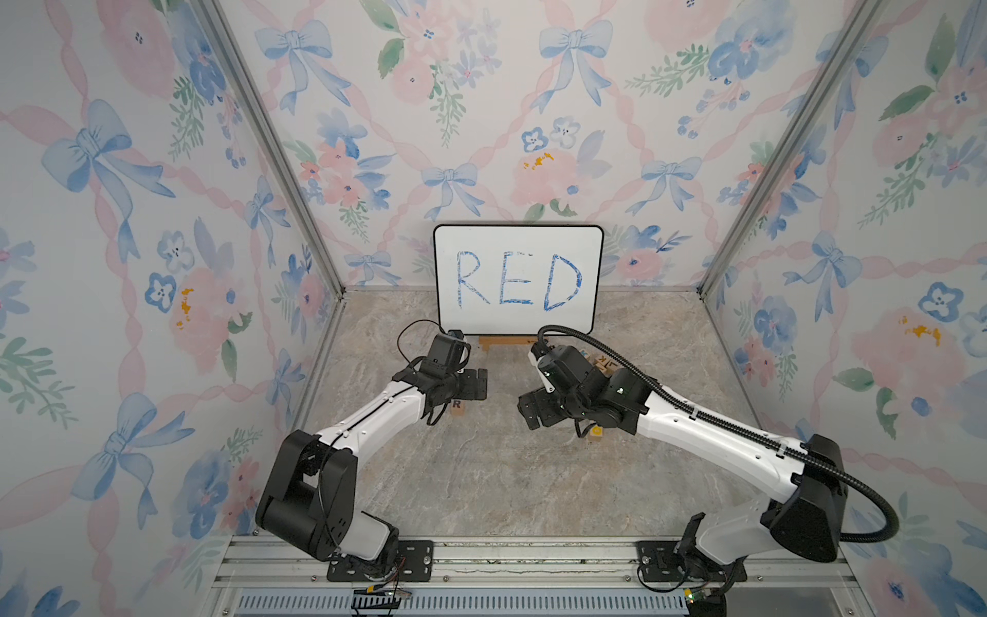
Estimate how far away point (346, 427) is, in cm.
49.7
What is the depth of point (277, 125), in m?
0.879
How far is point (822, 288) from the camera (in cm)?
82.5
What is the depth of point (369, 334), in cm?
112.2
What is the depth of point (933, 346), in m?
0.599
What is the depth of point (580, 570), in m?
0.752
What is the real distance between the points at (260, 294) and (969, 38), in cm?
132.1
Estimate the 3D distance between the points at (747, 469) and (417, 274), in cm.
100.3
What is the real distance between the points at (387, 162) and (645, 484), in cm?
97.5
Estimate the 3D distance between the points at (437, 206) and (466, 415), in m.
0.564
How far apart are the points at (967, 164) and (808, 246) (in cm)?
29.5
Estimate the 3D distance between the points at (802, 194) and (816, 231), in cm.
10.7
